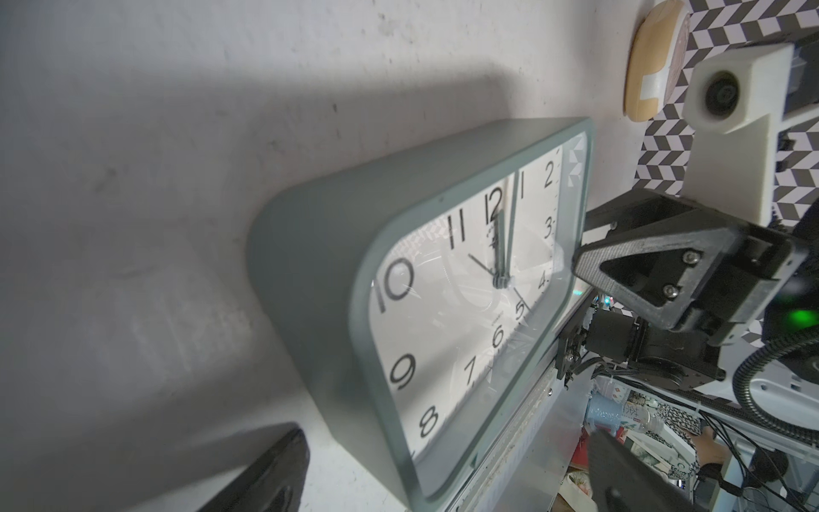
- camera view, up or down, to get the fingers pointed at the clock
a: up
b: down
- a: up
- what sideways move puts the gripper in line with the clock?
- 9 mm to the right
